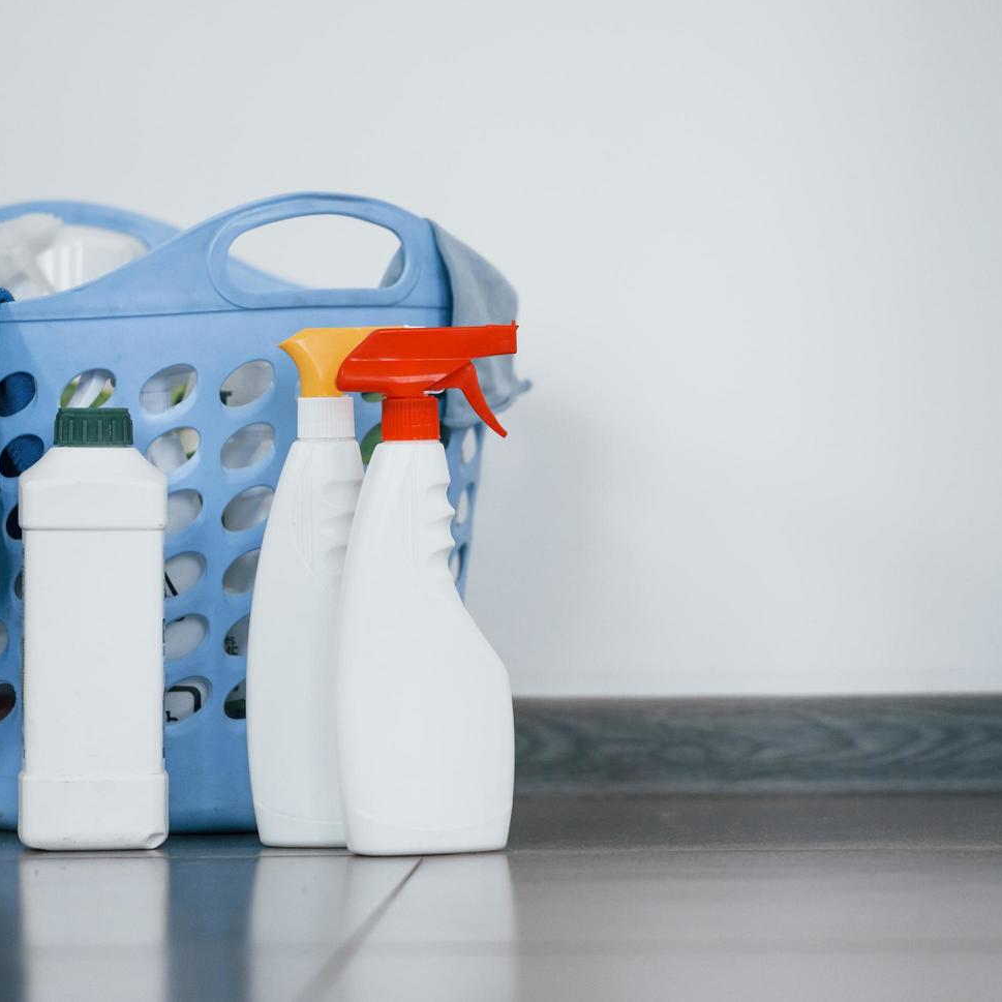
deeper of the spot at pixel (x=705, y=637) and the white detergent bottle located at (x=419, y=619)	spot at pixel (x=705, y=637)
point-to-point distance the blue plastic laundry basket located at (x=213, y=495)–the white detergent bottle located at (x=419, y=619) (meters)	0.17
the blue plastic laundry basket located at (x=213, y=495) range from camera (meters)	1.28
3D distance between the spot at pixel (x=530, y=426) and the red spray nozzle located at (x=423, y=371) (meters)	0.35
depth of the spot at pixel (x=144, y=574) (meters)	1.22
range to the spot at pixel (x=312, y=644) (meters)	1.22
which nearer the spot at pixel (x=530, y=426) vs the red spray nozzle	red spray nozzle
